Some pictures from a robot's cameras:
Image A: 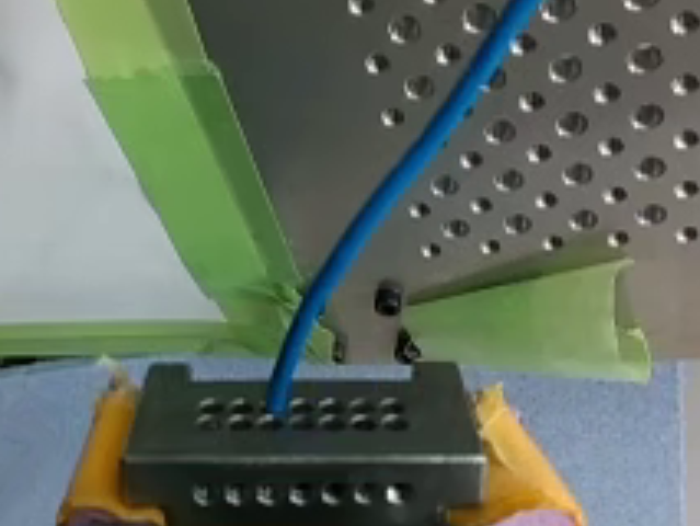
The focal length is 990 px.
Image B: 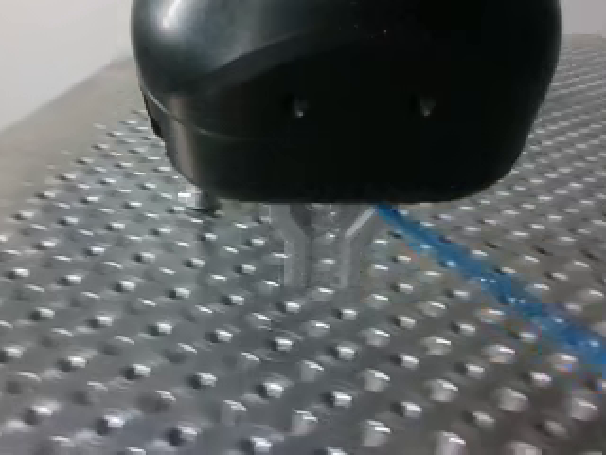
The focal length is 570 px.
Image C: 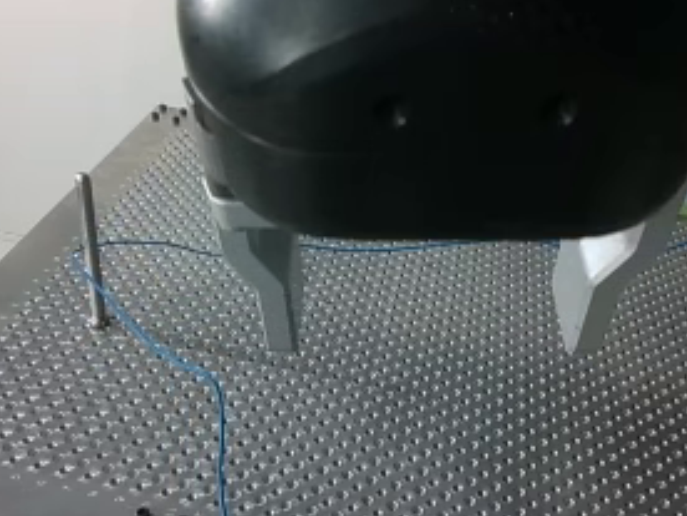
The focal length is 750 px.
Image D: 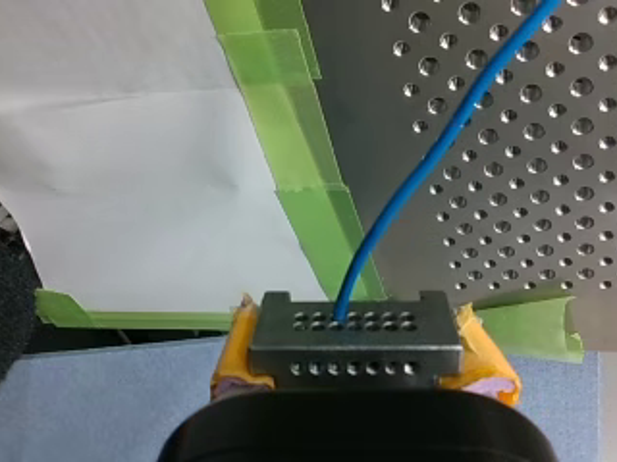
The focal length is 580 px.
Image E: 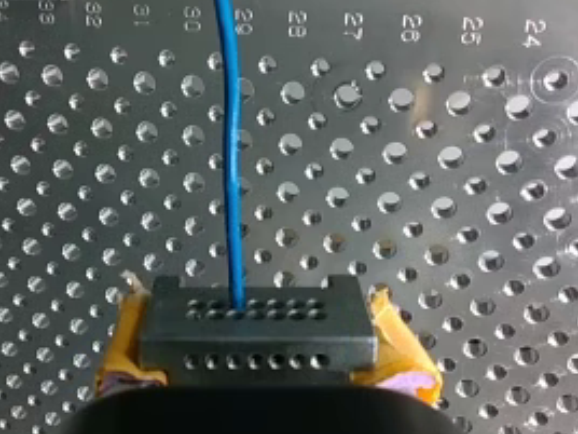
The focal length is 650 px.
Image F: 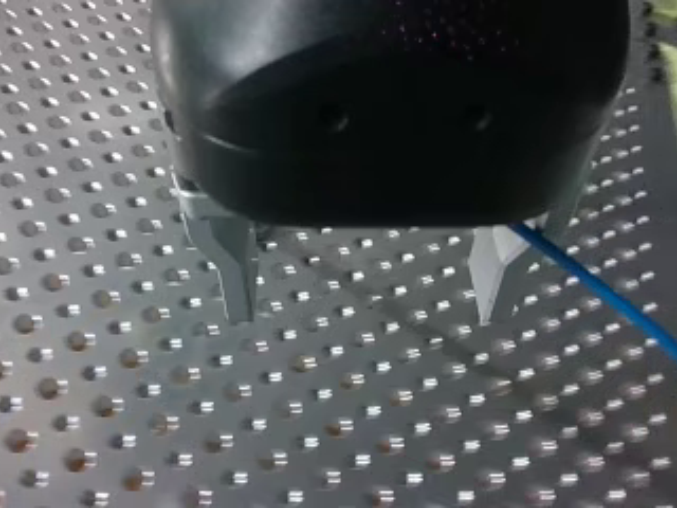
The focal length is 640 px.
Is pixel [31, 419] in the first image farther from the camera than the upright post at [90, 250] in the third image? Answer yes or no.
No.
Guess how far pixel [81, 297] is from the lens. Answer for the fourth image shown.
0.505 m.
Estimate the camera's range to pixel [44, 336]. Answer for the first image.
0.434 m.
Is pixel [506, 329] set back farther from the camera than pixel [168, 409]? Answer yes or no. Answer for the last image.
Yes.
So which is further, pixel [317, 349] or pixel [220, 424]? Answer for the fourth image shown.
Pixel [317, 349].
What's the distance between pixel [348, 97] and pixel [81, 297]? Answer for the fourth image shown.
0.333 m.
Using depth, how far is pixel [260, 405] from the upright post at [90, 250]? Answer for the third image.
0.200 m.
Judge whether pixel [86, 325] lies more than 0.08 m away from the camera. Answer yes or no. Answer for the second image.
Yes.
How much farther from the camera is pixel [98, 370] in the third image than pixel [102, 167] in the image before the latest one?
0.395 m.
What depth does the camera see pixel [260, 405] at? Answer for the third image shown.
0.654 m.
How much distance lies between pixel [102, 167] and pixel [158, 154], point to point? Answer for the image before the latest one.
0.028 m.
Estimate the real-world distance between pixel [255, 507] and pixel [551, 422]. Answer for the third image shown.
0.278 m.
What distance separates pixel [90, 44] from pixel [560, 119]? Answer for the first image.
0.142 m.
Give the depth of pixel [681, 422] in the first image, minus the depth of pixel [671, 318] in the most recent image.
0.138 m.
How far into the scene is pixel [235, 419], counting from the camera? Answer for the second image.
0.156 m.
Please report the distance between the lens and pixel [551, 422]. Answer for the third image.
0.672 m.
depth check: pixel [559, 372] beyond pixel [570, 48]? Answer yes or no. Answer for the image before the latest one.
Yes.
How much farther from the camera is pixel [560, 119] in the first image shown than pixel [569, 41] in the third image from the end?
0.067 m.
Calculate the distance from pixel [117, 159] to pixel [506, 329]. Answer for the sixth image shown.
0.190 m.
